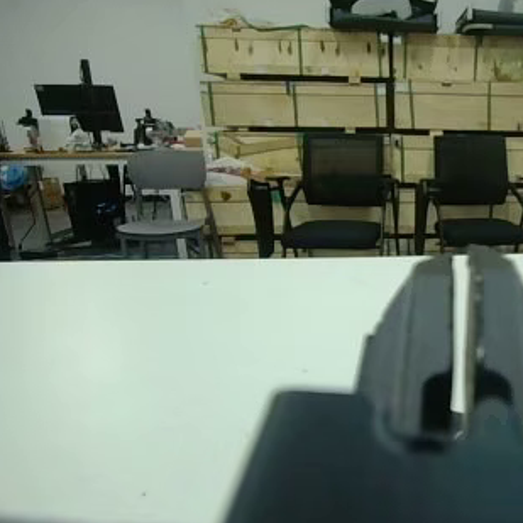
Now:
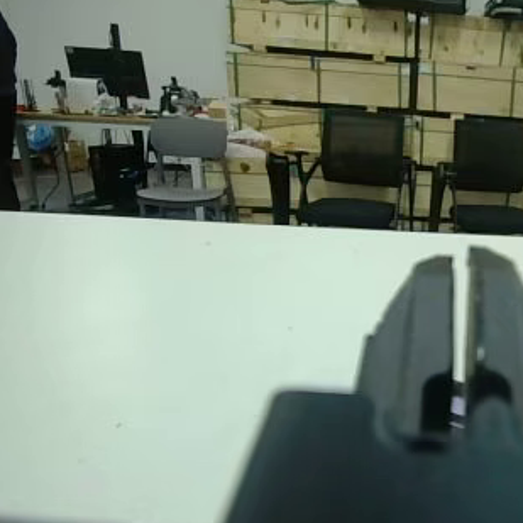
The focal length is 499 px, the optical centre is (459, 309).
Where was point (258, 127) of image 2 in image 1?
[236, 155]
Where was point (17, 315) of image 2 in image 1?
[18, 376]
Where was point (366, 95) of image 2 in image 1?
[344, 117]
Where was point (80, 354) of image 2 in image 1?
[90, 415]
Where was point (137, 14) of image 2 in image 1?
[106, 47]
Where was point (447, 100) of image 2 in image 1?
[425, 117]
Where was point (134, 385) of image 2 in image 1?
[152, 445]
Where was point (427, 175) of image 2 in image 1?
[410, 192]
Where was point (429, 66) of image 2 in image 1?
[404, 85]
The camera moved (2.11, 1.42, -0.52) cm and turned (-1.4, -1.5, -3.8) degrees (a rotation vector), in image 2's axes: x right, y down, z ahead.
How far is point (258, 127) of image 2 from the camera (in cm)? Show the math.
Match in image 1: (236, 155)
Lens distortion: small
Without the rotation = (236, 155) rotated by (1.4, 1.5, 3.8) degrees = (261, 129)
Parallax in x = 261 - 258 = 3 px, too small to triangulate
Estimated depth ≈ 260.3 cm
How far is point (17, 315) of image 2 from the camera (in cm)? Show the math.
Match in image 1: (18, 376)
Lens distortion: small
Without the rotation = (18, 376) rotated by (1.4, 1.5, 3.8) degrees = (39, 334)
Parallax in x = 39 - 17 = 22 px
Pixels from centre = 39 - 459 = -420 px
Depth = (focal length · move right - pixels from centre · move ahead) / parallax = (499 · 2.11 - (-420) · (-0.52)) / 22 = (1052.89 - 218.4) / 22 = 834.49 / 22 = 37.9 cm
